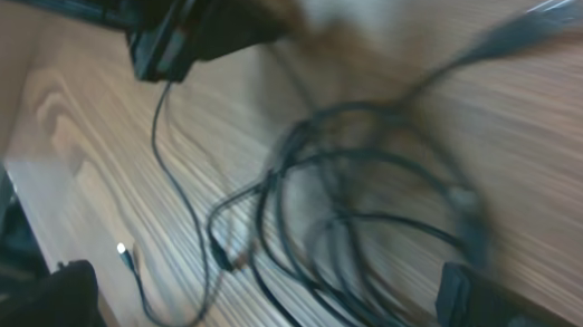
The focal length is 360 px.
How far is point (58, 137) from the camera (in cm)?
53.9
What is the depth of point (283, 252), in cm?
25.2
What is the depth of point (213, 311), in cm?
28.9
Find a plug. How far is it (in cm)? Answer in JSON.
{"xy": [558, 13], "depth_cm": 16.8}
